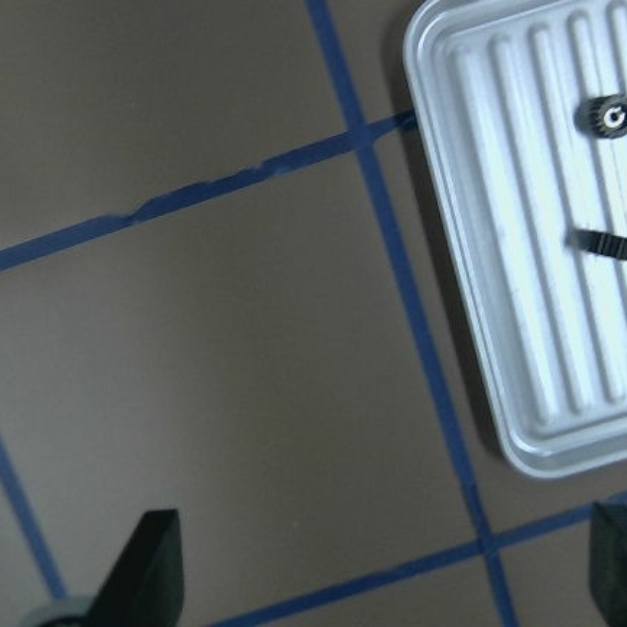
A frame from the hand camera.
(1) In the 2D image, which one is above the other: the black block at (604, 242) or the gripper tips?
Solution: The black block at (604, 242).
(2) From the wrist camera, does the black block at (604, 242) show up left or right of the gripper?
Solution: right
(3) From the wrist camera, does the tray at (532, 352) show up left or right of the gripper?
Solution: right
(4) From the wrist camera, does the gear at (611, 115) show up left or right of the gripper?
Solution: right
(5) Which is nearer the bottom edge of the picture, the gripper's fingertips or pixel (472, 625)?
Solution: Pixel (472, 625).
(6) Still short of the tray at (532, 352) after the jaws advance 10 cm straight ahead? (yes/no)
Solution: Yes.
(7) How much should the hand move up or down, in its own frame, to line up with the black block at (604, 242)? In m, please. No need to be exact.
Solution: up 0.06
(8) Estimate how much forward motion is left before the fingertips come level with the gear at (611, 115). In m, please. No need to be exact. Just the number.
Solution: 0.20
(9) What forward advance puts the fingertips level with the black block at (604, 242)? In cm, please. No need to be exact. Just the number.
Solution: 20
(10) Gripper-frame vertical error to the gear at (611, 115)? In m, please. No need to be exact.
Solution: up 0.12
